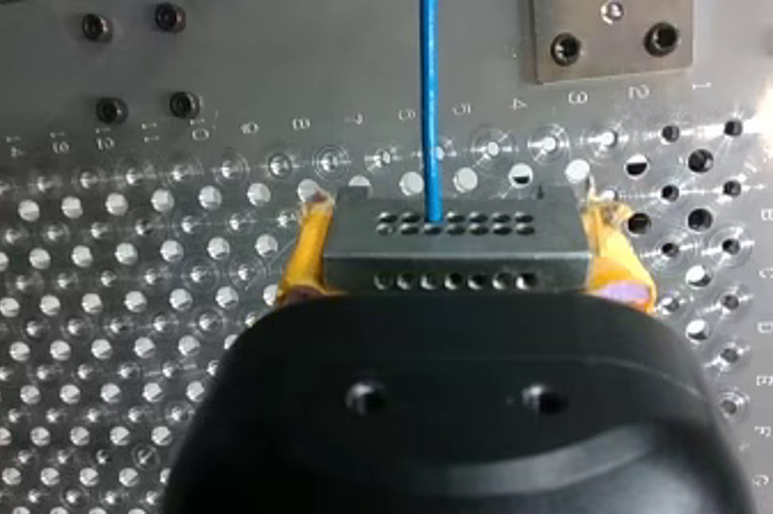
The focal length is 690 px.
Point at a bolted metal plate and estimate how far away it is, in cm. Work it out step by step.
Position in the image: (615, 37)
Edge pixels: (533, 42), (691, 42)
Apparent size = 691 - 533 = 158 px
True size ≈ 5.1 cm
Distance = focal length · true size / apparent size = 690 · 5.1 / 158 = 22.3 cm
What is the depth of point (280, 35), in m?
0.25
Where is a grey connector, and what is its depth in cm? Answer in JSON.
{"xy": [521, 262], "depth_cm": 11.7}
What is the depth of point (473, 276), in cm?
11.9
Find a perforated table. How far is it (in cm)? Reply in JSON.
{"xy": [88, 345], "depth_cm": 29.5}
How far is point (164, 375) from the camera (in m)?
0.29
